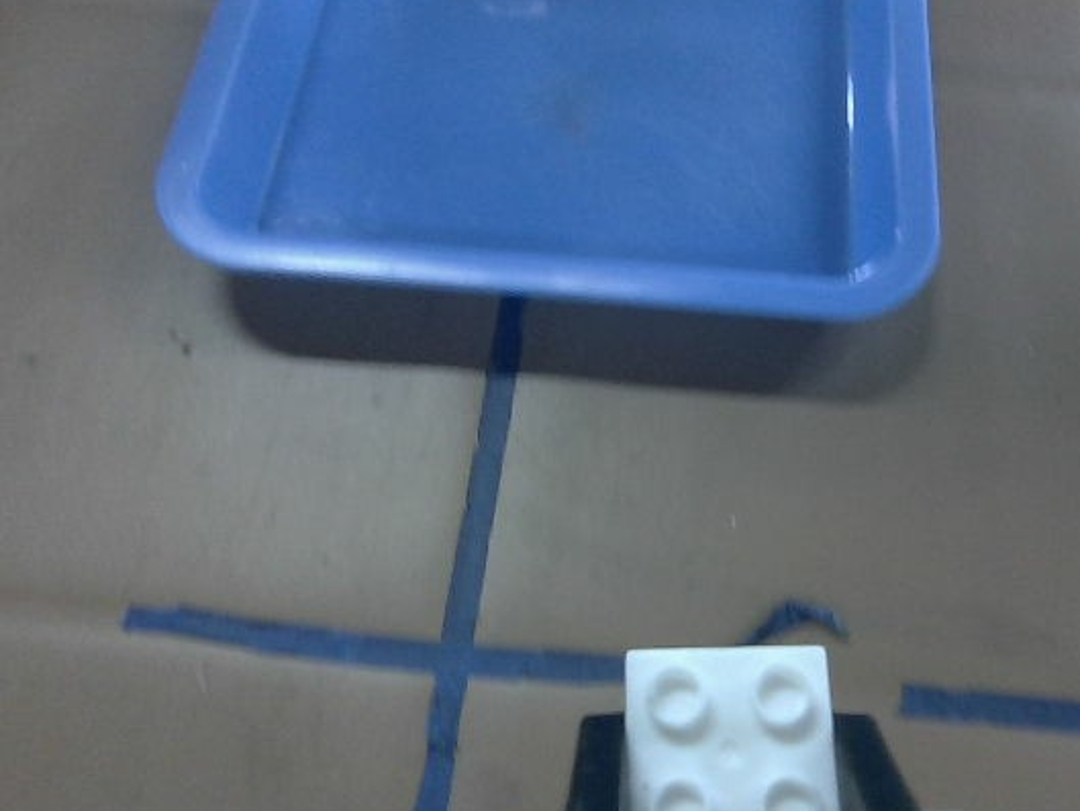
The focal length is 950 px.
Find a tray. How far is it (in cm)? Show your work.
Location: (552, 266)
Endpoints: (174, 131), (934, 131)
Apparent size = 934 − 174 = 760 px
True size ≈ 26.6 cm
Depth = focal length × true size / apparent size = 950 × 26.6 / 760 = 33.2 cm
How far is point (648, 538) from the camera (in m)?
0.305
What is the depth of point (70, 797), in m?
0.271
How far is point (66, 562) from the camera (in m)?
0.298
